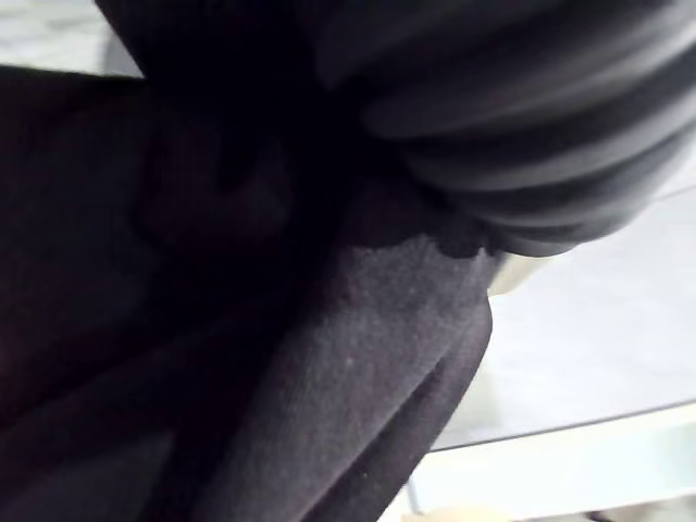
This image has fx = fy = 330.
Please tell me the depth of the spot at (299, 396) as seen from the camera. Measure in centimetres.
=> ~6.3 cm.
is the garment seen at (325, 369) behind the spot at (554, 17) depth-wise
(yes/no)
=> Yes.
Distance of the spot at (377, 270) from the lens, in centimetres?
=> ~6.5 cm.
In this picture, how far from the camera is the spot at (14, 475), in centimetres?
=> ~6.4 cm.
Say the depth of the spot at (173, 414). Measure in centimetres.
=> ~7.3 cm.
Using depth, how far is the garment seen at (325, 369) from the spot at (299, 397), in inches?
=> ~0.3 in.
